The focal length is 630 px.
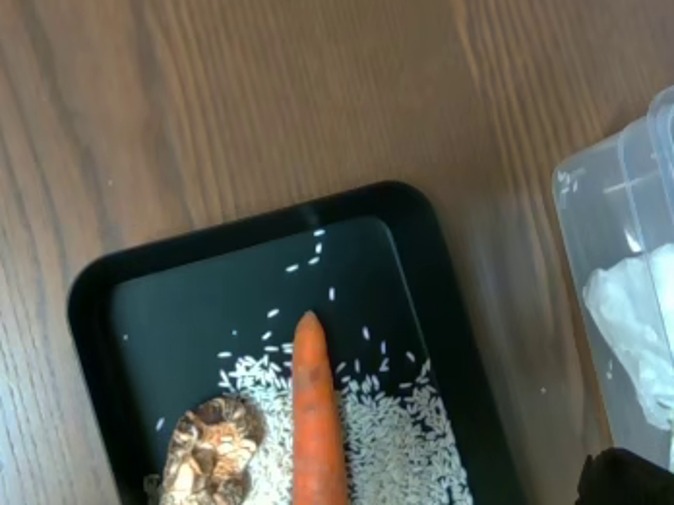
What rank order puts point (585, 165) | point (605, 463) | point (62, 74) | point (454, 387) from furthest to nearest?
point (585, 165)
point (454, 387)
point (62, 74)
point (605, 463)

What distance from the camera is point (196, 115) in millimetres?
336

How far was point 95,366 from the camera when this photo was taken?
295mm

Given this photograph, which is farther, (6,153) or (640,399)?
(640,399)

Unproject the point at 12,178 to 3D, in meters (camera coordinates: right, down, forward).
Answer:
(-0.163, -0.037, 0.303)

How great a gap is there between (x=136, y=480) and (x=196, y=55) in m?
0.225

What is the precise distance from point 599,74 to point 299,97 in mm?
204

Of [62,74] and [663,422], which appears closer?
[62,74]

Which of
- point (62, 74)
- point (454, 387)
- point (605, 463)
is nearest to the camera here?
point (605, 463)

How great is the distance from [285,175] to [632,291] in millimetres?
201

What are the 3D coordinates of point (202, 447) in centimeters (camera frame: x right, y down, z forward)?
(-6.5, 9.4, 29.7)

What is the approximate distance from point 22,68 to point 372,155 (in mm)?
193

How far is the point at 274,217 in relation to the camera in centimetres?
31.9

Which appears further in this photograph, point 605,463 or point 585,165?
point 585,165

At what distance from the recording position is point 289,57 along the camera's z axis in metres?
0.358

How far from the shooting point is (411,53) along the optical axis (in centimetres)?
38.2

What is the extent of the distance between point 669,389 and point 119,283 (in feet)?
0.968

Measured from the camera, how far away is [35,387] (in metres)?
0.294

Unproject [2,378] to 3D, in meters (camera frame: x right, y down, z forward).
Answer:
(-0.162, 0.061, 0.290)

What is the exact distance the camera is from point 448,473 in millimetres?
351

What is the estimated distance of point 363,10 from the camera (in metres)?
0.376

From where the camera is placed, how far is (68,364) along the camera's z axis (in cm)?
30.0

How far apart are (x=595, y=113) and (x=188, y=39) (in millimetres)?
259
